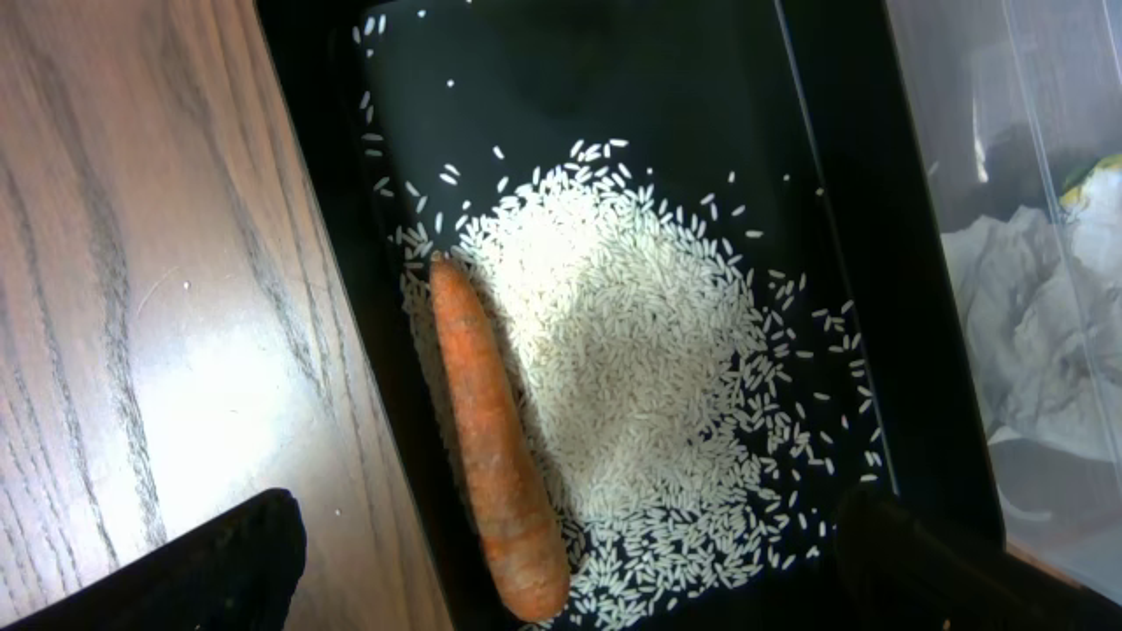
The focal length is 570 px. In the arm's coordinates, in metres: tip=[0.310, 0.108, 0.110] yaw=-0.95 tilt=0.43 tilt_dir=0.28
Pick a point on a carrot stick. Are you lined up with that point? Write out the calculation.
Carrot stick: at (523, 549)
Going straight down, the gripper lands at: (517, 399)
Gap right in the image ≈ 0.001 m
Gap up in the image ≈ -0.046 m
Image right, in the arm's axes = (cos(yaw), sin(yaw)) = (cos(-0.95), sin(-0.95)) = (0.582, -0.813)
Image up, in the arm's axes = (-sin(yaw), cos(yaw)) = (0.813, 0.582)
Move = gap right × image right + gap up × image up = 0.001 × (0.582, -0.813) + (-0.046) × (0.813, 0.582) = (-0.037, -0.028) m
Goal = tip + move = (0.310, 0.108) + (-0.037, -0.028) = (0.273, 0.080) m
Length of the move = √((-0.037)² + (-0.028)²) = 0.046 m
Lined up (within 0.02 m)? 0.046 ≥ 0.02, so no
